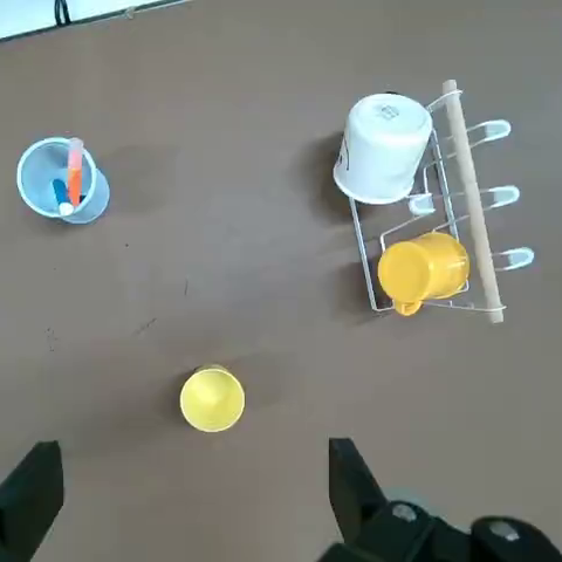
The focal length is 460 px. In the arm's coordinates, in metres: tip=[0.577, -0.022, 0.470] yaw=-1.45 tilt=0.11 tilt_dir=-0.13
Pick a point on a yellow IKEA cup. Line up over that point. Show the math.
Yellow IKEA cup: pixel (424, 268)
Spot straight below the gripper: (210, 319)
Error right in the picture: about 0.218 m
Error up in the picture: about 0.064 m
Picture right, in the arm's axes = (cos(yaw), sin(yaw)) = (cos(-1.45), sin(-1.45)) = (0.121, -0.993)
Picture up, in the arm's axes = (-sin(yaw), cos(yaw)) = (0.993, 0.121)
Move = error right * picture right + error up * picture up = 0.218 * (0.121, -0.993) + 0.064 * (0.993, 0.121) = (0.090, -0.209) m
New position = tip + move = (0.577, -0.022) + (0.090, -0.209) = (0.667, -0.231) m
Distance to move = sqrt(0.090^2 + (-0.209)^2) = 0.228 m
Already lined up (within 0.02 m)? 0.228 >= 0.02, so no
